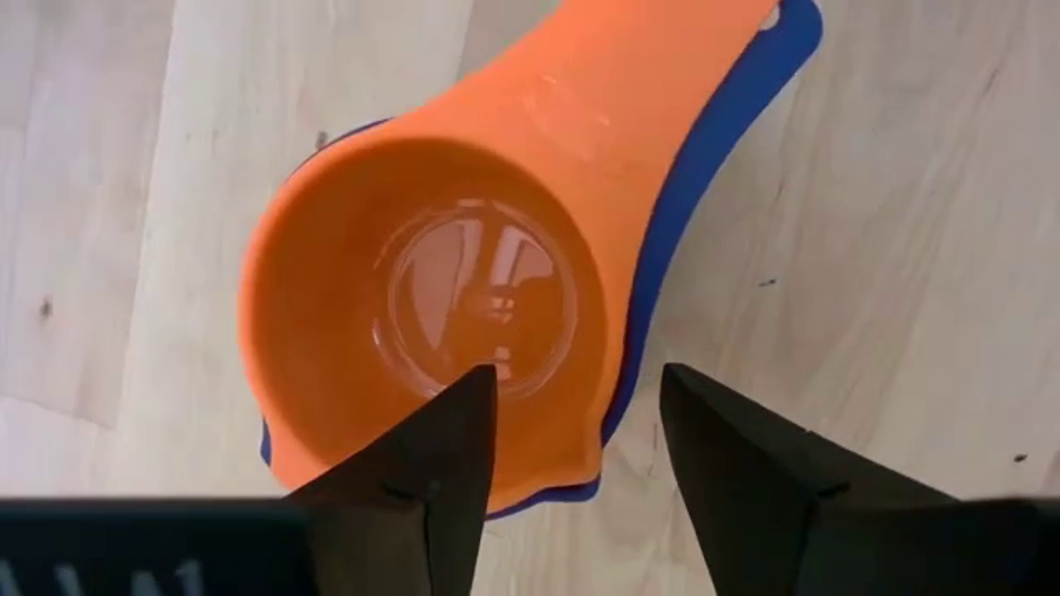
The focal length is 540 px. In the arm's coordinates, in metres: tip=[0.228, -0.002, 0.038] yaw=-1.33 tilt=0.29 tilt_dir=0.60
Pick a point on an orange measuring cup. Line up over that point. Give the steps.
Orange measuring cup: pixel (433, 283)
Where the gripper would land: (584, 397)
Gap right in the image: about -0.037 m
Gap up in the image: about 0.022 m
Image right, in the arm's axes = (cos(yaw), sin(yaw)) = (cos(-1.33), sin(-1.33)) = (0.238, -0.971)
Image up, in the arm's axes = (-sin(yaw), cos(yaw)) = (0.971, 0.238)
Move = gap right * image right + gap up * image up = -0.037 * (0.238, -0.971) + 0.022 * (0.971, 0.238) = (0.013, 0.041) m
Goal = tip + move = (0.228, -0.002) + (0.013, 0.041) = (0.241, 0.039) m
Distance to move = sqrt(0.013^2 + 0.041^2) = 0.043 m
Already lined up (within 0.02 m)? 0.043 >= 0.02, so no
